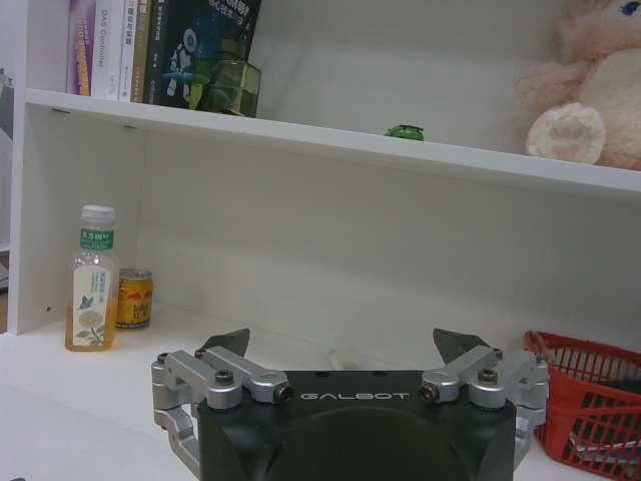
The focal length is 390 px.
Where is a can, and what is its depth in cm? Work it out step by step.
Pixel: (133, 297)
Opposite edges: (133, 328), (136, 270)
Size in pixels = sqrt((136 - 133)**2 + (328 - 270)**2) = 58 px
Actual size ~ 9.4 cm
Depth = focal length * actual size / size in pixels = 390 * 9.4 / 58 = 63.2 cm
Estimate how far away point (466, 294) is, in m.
0.634
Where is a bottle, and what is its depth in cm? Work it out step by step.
Pixel: (91, 282)
Opposite edges: (89, 351), (97, 206)
Size in pixels = sqrt((97 - 89)**2 + (351 - 206)**2) = 145 px
Actual size ~ 20.5 cm
Depth = focal length * actual size / size in pixels = 390 * 20.5 / 145 = 55.1 cm
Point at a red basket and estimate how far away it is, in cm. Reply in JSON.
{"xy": [586, 402], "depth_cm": 44.5}
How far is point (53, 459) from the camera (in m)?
0.356
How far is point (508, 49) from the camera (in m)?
0.576
